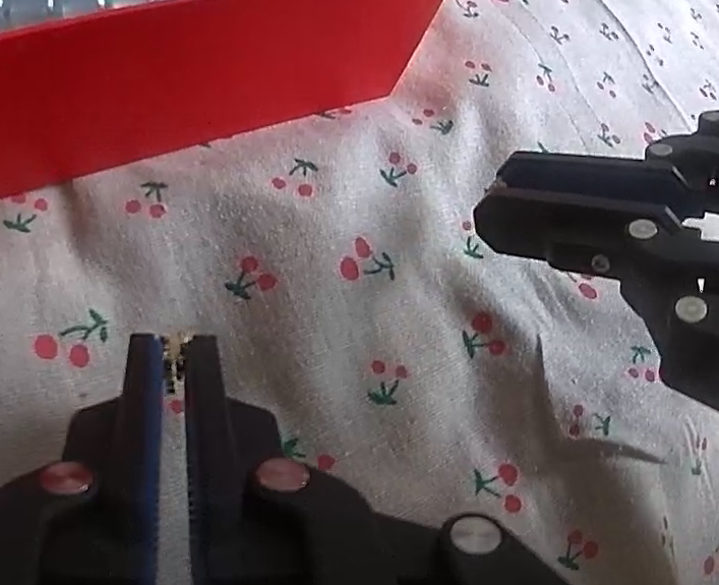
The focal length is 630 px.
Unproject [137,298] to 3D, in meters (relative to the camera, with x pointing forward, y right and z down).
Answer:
(0.143, -0.053, 0.002)

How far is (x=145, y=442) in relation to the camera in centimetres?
8.5

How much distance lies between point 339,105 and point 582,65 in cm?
11.9

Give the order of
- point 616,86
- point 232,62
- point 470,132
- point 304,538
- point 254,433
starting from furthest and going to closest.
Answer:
point 616,86 > point 470,132 > point 232,62 > point 254,433 > point 304,538

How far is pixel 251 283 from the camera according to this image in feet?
0.506

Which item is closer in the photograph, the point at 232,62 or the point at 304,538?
the point at 304,538

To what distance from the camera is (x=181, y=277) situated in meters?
0.149

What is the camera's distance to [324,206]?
16.8 cm

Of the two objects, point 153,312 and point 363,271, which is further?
point 363,271

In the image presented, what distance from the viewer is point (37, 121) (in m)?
0.120

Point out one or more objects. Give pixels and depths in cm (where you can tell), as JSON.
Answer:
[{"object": "small gold earring", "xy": [176, 343]}, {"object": "open red box", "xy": [95, 109], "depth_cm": 12.7}]

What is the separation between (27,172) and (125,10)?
5.2 centimetres

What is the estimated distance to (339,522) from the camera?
77 mm

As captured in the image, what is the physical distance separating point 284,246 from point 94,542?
0.101 meters

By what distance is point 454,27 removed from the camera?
21.9 centimetres

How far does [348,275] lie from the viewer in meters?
0.164

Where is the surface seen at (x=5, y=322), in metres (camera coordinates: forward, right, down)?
(0.125, -0.078, 0.009)

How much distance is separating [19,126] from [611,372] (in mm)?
172
